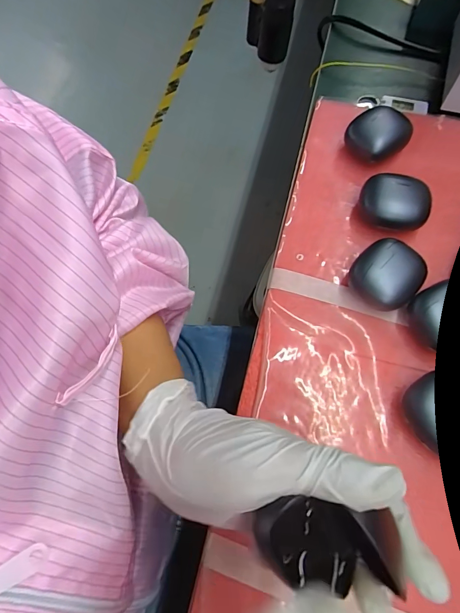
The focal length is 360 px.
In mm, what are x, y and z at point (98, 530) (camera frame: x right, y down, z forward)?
(-63, 108, 174)

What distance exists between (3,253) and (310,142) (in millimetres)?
310

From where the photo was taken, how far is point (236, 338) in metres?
0.48

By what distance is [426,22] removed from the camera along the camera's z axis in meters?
0.42

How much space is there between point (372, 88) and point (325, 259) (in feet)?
0.80

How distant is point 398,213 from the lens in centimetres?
30.0

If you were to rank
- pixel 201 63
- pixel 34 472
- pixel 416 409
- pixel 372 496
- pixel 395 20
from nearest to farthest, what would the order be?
pixel 372 496, pixel 34 472, pixel 416 409, pixel 395 20, pixel 201 63

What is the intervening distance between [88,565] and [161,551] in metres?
0.15

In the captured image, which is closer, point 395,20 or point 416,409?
point 416,409

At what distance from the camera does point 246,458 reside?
0.15 m

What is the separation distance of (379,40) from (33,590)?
56.6 centimetres

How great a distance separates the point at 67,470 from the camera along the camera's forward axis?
17.2 cm

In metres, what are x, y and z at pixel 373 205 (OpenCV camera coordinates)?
(0.122, -0.085, 0.305)

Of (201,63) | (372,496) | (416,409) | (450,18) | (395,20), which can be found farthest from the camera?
(201,63)

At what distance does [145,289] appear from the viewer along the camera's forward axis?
245 millimetres

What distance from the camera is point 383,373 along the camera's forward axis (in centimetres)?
27.5

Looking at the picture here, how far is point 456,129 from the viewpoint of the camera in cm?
36.2

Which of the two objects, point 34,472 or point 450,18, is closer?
point 34,472

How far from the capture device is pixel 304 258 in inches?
12.38

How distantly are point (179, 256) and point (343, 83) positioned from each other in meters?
0.31

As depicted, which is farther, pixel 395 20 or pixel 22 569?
pixel 395 20

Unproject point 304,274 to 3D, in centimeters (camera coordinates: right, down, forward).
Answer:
(6.4, -2.7, 30.9)

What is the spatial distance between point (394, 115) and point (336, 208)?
0.10 meters
